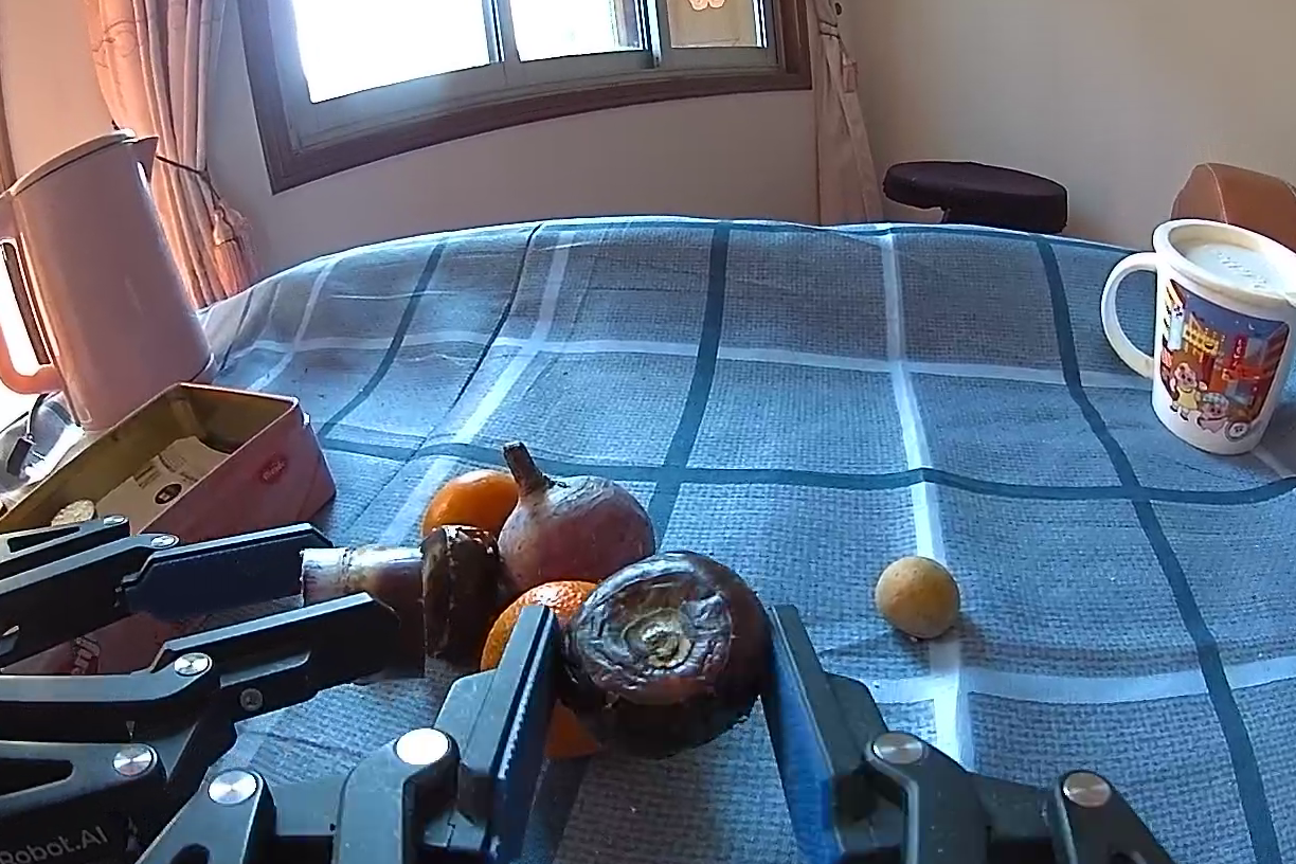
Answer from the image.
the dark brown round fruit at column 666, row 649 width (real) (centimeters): 3.6
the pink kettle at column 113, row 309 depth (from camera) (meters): 0.353
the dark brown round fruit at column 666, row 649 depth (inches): 4.1
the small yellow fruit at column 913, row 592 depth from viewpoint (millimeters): 180
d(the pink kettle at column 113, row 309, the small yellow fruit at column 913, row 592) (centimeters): 53.2
